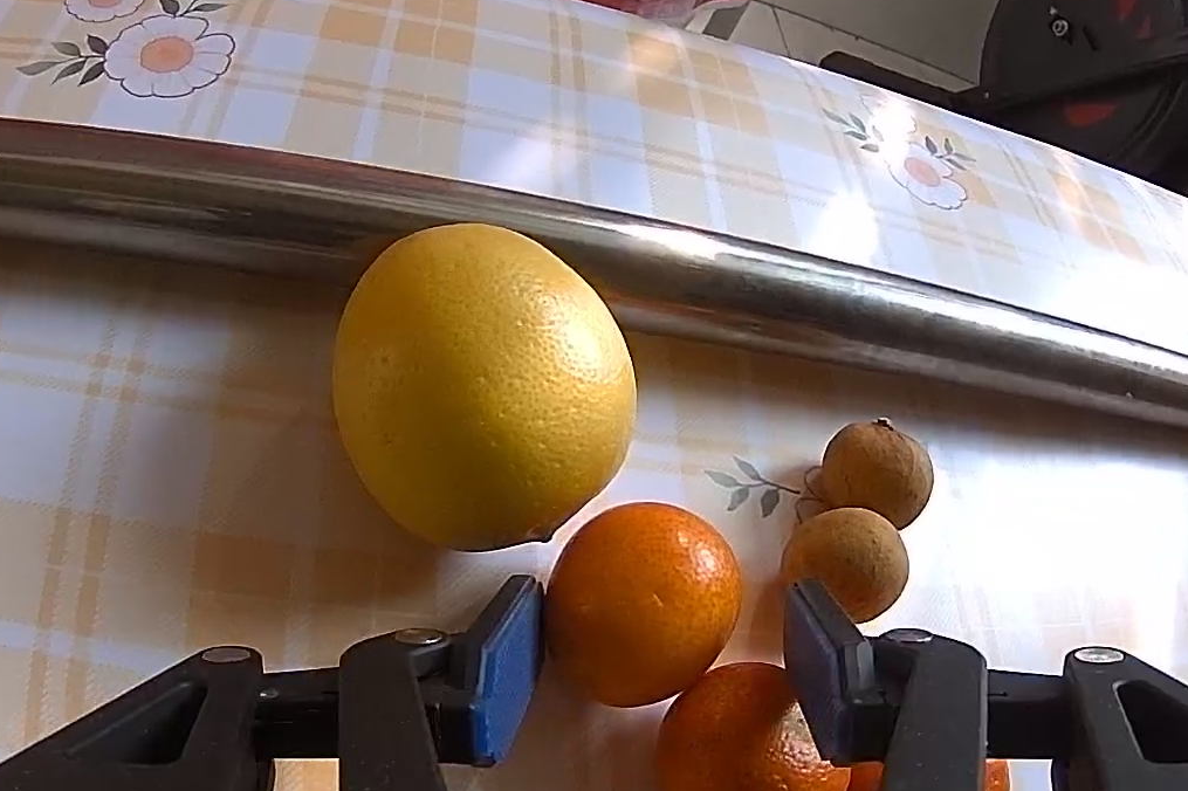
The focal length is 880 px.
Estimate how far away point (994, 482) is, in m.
0.246
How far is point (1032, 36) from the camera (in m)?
1.135
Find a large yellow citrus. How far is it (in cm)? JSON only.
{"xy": [485, 387], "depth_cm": 13.9}
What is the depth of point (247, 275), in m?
0.185
